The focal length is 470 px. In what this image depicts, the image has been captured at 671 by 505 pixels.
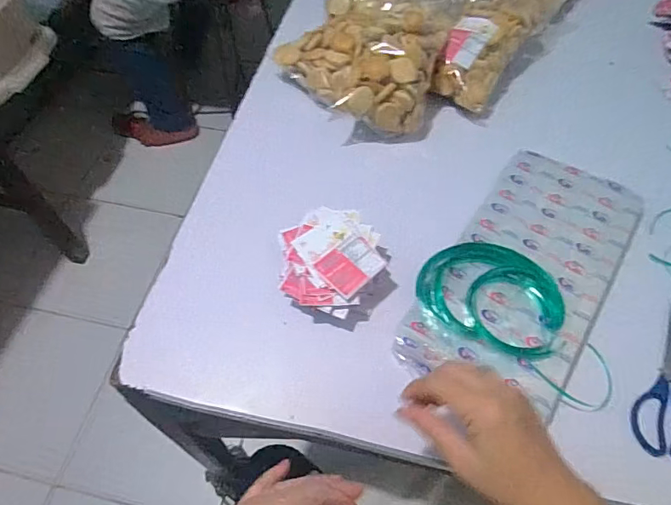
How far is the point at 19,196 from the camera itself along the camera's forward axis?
4.412 feet

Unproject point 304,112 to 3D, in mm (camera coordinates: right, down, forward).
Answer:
(-44, -196, 670)

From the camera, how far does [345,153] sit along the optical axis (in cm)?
64.4

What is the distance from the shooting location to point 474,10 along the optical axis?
711 mm

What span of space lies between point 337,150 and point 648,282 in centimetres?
39.7

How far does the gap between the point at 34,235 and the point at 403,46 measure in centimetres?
125.8

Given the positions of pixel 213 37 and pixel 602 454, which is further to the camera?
pixel 213 37

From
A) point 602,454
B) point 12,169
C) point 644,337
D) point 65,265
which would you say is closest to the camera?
point 602,454

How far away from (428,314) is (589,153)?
13.88 inches

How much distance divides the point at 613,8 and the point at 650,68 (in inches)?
6.49

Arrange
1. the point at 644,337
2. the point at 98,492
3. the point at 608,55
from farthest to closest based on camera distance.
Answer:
the point at 98,492 → the point at 608,55 → the point at 644,337

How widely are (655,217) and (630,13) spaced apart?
0.454 meters

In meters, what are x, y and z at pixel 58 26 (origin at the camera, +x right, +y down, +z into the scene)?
(-0.850, -0.690, 1.459)

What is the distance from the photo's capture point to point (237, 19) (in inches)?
57.00

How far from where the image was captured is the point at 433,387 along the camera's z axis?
0.350 metres

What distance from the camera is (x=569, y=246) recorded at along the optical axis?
518 millimetres

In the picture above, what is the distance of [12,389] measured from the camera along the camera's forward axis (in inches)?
51.86

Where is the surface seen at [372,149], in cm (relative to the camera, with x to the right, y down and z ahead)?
(5.0, -13.9, 64.5)

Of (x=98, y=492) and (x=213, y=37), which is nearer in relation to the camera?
(x=98, y=492)

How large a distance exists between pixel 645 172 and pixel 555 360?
31.9 centimetres

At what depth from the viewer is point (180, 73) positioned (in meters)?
1.629

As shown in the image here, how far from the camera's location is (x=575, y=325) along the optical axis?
472mm

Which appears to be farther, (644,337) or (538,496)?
(644,337)
